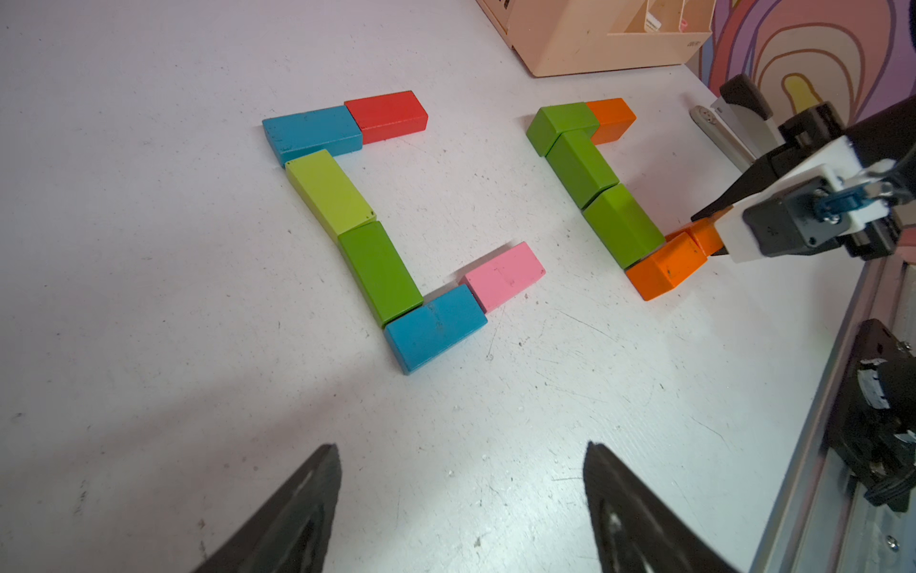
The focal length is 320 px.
Along its own axes, the gripper should go toward the green column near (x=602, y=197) by 0.12 m to the right and 0.02 m up.
The approach-axis offset between the TCP and the green column is 0.22 m.
